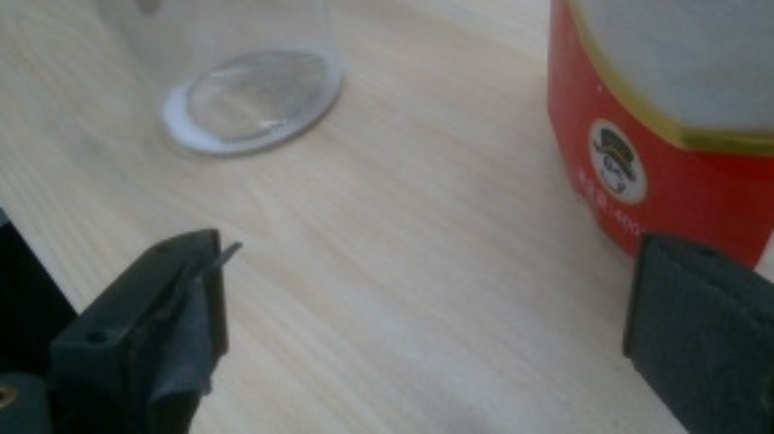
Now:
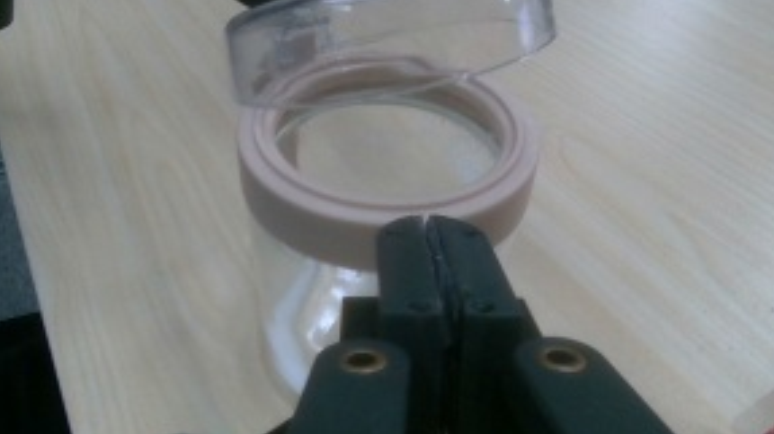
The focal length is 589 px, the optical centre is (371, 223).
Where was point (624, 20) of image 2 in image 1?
out of view
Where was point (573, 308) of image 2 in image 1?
[420, 32]
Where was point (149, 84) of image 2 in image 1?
out of view
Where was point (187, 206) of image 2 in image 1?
[79, 64]
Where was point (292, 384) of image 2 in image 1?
[187, 145]
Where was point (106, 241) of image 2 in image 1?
[15, 107]
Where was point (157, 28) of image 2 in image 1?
out of view
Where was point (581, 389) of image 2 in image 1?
on the gripper
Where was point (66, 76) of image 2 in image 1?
out of view
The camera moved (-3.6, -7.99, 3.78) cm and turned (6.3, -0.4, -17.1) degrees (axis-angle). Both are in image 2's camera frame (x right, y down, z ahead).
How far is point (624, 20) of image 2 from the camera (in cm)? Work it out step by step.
Same point in image 1: out of view, so can't triangulate
Depth by eye ≈ 43.5 cm
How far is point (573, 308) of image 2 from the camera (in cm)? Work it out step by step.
Same point in image 1: (420, 32)
Lens distortion: small
Corrected for the turn = (420, 32) rotated by (-6.3, 0.4, 17.1) degrees = (466, 123)
Disparity in y = 123 - 308 = -185 px
Pixels from centre = 123 - 223 = -100 px
Depth = (focal length · move down - pixels from centre · move ahead) / disparity = (589 · (-7.99) - (-100) · 3.78) / (-185) = (-4706.11 - (-378)) / (-185) = -4328.11 / (-185) = 23.4 cm
